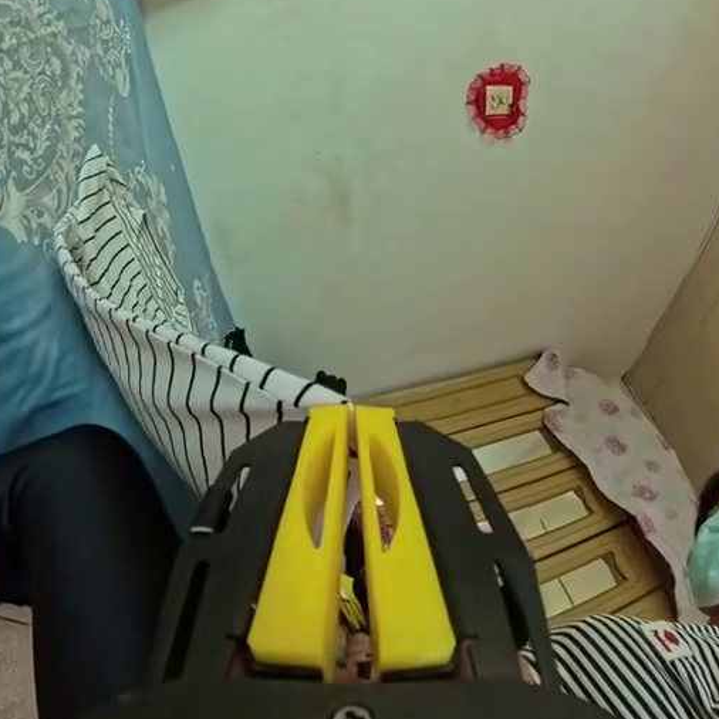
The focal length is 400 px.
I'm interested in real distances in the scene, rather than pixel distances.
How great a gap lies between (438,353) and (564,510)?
1325 mm

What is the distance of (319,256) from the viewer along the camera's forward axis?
1889mm

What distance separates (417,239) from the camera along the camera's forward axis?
197.2 cm

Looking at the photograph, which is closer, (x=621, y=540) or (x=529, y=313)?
(x=621, y=540)

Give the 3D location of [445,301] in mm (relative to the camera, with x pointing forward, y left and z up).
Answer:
(2332, -505, 346)

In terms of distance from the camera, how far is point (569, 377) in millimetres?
2846

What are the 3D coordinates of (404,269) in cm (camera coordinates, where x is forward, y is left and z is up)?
(208.8, -23.5, 47.8)

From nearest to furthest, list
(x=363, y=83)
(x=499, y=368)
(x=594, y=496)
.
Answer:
1. (x=363, y=83)
2. (x=594, y=496)
3. (x=499, y=368)

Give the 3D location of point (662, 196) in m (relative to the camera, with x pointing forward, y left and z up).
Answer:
(2.108, -1.980, 1.149)

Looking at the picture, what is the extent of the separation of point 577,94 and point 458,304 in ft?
4.43

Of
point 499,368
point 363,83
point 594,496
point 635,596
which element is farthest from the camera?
point 499,368

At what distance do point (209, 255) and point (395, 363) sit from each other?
1390mm

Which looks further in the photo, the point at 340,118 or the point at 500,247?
the point at 500,247

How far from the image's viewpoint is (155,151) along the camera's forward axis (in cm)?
105.4

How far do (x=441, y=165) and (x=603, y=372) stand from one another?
285.5cm

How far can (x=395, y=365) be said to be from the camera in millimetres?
2643

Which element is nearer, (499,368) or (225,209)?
(225,209)

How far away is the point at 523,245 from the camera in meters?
2.15

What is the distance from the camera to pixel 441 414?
103.51 inches

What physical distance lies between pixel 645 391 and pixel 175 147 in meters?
4.23

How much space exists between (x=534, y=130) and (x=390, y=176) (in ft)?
2.46

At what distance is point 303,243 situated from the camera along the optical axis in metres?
1.81

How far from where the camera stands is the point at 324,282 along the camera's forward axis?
201.3cm
